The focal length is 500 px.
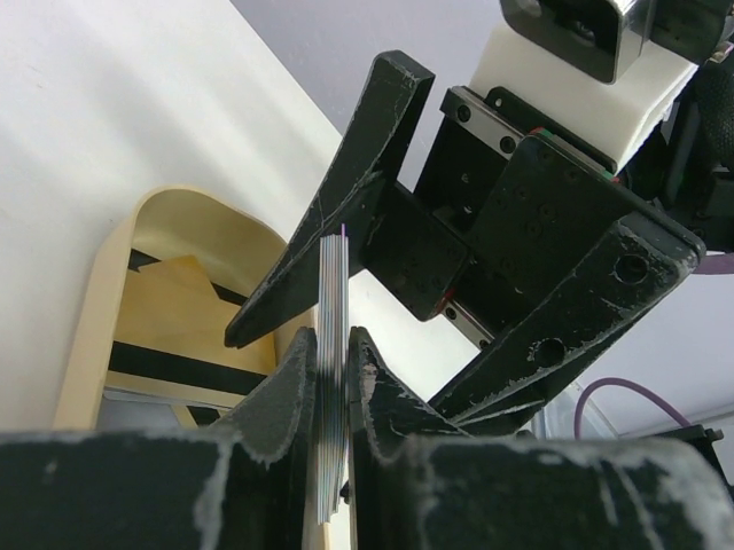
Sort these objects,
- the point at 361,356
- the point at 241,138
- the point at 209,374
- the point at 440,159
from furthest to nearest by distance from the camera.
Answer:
the point at 241,138, the point at 209,374, the point at 440,159, the point at 361,356

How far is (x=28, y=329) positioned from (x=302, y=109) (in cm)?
33.2

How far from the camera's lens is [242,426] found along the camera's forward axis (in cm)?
7.5

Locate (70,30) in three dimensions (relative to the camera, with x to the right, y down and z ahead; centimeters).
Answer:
(-17.4, -14.3, 27.9)

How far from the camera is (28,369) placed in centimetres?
18.0

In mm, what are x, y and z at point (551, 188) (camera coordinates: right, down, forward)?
(56, -27, 155)

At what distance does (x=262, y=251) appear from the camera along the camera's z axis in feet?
0.88

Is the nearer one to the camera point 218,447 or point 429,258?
point 218,447

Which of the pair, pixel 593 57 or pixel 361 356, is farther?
pixel 593 57

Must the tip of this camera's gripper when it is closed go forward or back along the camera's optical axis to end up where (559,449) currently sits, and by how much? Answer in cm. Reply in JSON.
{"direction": "back", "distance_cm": 11.6}

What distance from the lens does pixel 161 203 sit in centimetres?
22.6

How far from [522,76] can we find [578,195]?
43mm

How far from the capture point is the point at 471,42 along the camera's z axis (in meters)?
0.50

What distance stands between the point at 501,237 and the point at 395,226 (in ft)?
0.16

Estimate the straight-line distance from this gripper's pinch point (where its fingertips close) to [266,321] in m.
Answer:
0.05

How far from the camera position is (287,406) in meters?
0.09

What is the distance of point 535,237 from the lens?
0.17 metres

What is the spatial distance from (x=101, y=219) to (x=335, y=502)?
0.19m

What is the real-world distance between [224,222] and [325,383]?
0.557ft

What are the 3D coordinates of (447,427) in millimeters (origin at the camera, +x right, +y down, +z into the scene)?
(12, 23, 76)

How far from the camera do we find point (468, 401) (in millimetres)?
155

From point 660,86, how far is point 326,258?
0.336ft

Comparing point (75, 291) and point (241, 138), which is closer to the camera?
point (75, 291)

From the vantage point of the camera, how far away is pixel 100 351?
0.557ft

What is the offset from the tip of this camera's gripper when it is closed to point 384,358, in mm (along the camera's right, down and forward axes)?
(22, 42, 219)

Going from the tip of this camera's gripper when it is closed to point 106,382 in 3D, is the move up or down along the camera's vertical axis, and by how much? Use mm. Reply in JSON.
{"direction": "down", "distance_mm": 20}

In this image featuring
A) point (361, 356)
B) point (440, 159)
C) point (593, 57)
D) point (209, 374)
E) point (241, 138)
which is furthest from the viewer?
point (241, 138)
